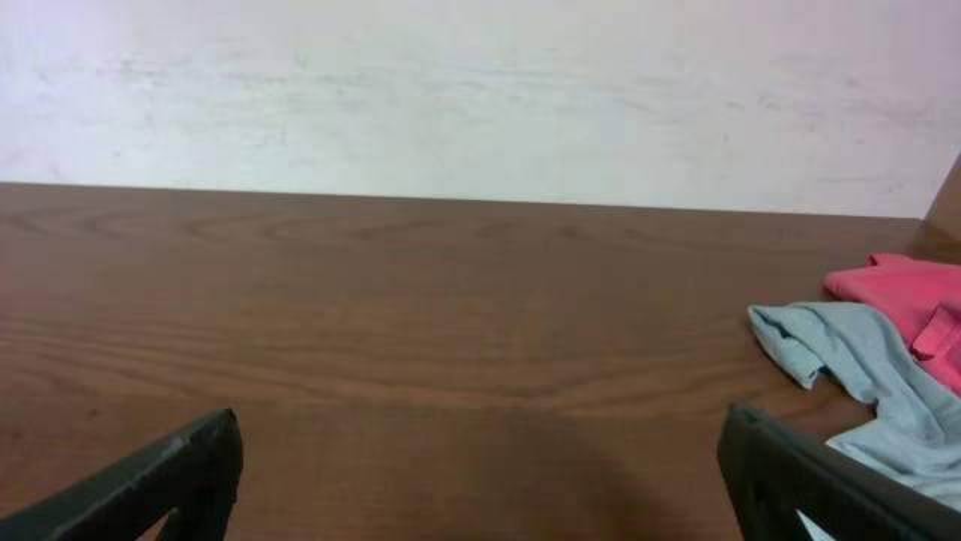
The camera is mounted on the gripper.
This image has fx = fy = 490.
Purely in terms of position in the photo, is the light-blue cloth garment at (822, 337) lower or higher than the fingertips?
Higher
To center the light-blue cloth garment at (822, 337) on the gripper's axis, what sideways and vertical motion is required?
0.256 m right, 0.124 m down
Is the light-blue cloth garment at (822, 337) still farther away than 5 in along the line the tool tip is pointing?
Yep
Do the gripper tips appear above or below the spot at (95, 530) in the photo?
Above
